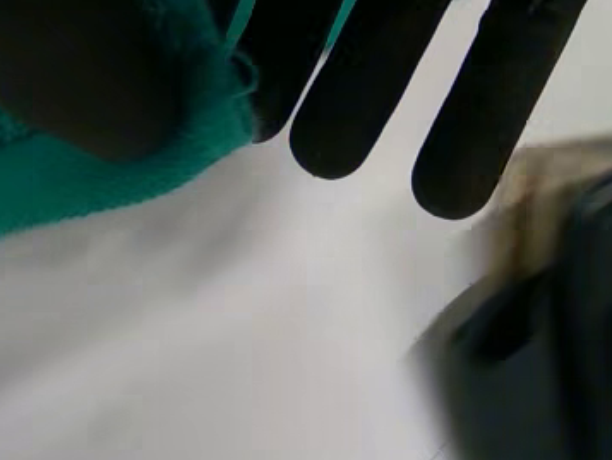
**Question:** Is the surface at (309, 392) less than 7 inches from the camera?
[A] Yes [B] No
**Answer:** [B] No

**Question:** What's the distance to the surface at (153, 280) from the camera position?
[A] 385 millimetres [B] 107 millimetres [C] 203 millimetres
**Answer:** [C] 203 millimetres

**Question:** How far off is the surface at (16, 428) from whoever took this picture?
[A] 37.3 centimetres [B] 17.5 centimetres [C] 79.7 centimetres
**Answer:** [B] 17.5 centimetres

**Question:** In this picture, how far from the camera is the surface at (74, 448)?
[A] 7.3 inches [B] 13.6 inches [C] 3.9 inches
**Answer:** [A] 7.3 inches

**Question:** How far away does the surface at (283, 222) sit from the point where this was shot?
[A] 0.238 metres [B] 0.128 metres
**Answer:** [A] 0.238 metres

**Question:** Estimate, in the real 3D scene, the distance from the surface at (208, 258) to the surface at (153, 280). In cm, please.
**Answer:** 2.1 centimetres.

